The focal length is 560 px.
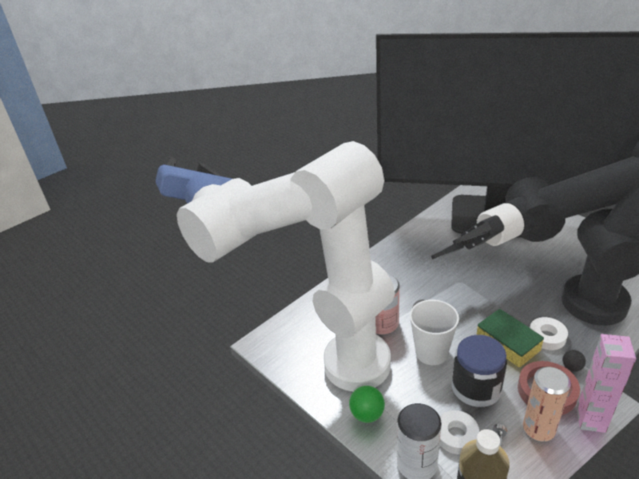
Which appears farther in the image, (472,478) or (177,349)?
(177,349)

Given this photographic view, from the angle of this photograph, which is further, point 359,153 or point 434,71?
point 434,71

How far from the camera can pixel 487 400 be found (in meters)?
0.97

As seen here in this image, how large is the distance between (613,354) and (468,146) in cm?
64.6

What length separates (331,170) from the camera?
802 millimetres

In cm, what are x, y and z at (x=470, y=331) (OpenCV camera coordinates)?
(30.7, 18.8, 113.4)

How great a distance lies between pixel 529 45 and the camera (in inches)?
45.87

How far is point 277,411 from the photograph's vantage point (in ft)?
6.01

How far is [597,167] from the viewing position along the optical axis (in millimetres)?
1296

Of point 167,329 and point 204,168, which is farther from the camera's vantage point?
point 167,329

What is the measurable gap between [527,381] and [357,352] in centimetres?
32.2

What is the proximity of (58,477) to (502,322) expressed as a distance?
4.678 feet

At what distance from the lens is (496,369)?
93.3 centimetres

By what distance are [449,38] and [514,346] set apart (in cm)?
65.5

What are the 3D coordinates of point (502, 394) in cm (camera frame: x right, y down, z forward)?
(33.2, 28.2, 100.8)

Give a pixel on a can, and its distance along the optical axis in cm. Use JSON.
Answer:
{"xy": [418, 441], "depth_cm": 81.8}

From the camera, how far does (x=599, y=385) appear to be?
869 mm

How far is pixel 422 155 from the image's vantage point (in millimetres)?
1371

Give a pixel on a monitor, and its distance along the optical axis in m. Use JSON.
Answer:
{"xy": [503, 109], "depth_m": 1.260}
